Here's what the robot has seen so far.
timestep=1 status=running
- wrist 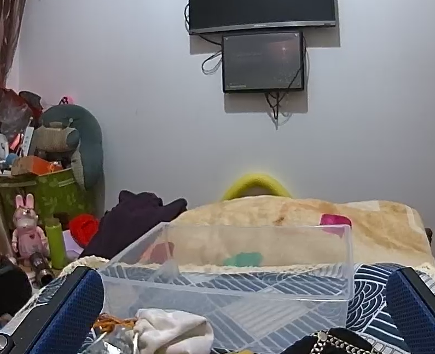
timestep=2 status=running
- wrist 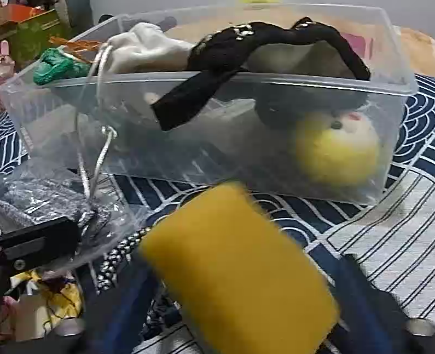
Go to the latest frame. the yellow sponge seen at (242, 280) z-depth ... 0.10 meters
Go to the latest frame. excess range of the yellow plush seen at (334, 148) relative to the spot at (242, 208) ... 0.04 meters
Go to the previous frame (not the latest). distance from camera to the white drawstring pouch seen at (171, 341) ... 0.23 meters
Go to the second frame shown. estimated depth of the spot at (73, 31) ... 1.52 meters
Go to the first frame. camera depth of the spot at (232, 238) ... 0.43 meters
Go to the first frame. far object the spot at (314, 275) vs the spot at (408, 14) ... the spot at (408, 14)
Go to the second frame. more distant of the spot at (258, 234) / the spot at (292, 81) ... the spot at (292, 81)
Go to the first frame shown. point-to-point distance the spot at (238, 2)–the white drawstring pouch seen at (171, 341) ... 1.58 meters
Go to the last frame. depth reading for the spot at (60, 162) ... 0.23 meters
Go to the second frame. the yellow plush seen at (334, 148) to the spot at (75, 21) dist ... 1.74 meters
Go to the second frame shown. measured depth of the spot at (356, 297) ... 0.09 meters
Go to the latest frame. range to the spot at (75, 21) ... 1.49 meters
